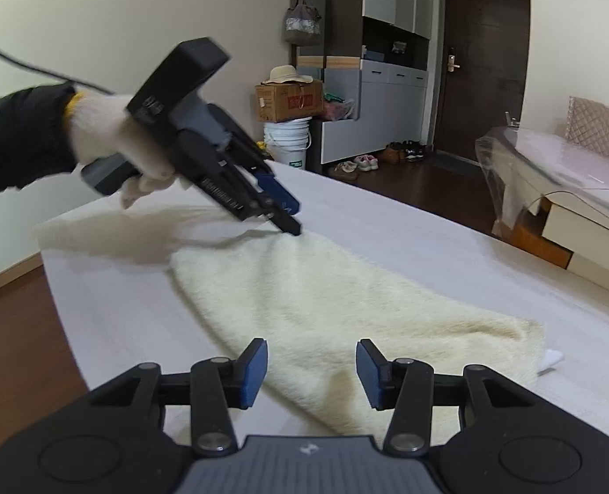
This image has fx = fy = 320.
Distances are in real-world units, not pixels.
How far are pixel (145, 259) and pixel (537, 314) from each other?
Answer: around 0.348 m
How distant is pixel (535, 158) from pixel (547, 72)?
Answer: around 1.430 m
Please report the distance between the lens and pixel (542, 77).
Answer: around 1.147 m
camera to pixel (535, 158) distance pls
Answer: around 0.323 m
